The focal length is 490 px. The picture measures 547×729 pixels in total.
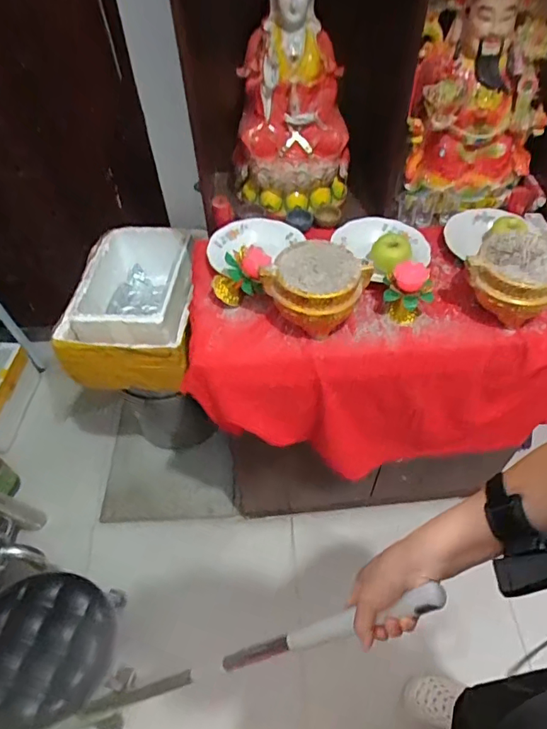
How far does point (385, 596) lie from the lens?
0.488 meters

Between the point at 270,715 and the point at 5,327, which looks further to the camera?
the point at 5,327

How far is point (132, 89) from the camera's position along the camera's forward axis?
131.8 centimetres

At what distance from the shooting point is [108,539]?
5.095 ft

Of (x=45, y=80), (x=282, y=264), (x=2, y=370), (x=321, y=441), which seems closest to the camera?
(x=282, y=264)

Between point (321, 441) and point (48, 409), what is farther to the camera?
point (48, 409)

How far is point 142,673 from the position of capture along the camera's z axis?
121.9cm

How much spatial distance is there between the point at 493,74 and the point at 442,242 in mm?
453

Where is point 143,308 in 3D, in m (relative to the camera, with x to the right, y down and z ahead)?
(-0.345, -0.146, 1.356)

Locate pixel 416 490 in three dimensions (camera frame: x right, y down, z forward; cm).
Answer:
(43.1, 38.1, 142.4)

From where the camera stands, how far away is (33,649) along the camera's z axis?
1092 mm

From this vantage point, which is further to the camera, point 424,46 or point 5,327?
point 5,327

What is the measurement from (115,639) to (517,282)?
1187mm

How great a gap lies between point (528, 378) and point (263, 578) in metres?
1.011

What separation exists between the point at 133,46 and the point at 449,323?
0.945 metres

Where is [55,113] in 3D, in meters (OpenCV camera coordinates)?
(-0.592, -0.684, 1.439)

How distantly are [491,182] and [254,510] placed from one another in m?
1.079

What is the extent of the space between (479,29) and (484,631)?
148.8 cm

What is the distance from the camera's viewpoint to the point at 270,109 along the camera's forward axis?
3.404 ft

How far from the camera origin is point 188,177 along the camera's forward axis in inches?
58.24

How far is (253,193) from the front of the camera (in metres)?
1.107

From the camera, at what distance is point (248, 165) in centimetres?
109.6

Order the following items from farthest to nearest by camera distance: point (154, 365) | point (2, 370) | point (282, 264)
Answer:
point (2, 370)
point (154, 365)
point (282, 264)
